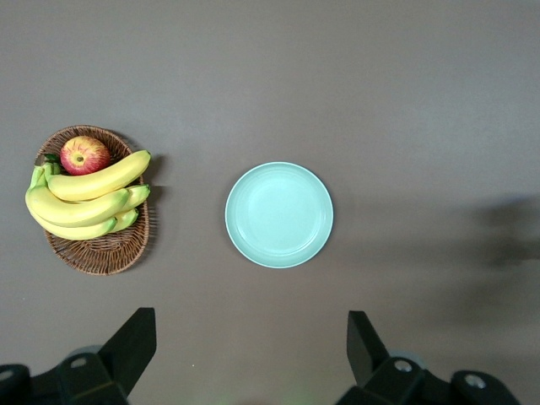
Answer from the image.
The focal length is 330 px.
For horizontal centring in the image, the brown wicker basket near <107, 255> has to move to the right.
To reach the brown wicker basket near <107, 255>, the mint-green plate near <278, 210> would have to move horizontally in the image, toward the left.
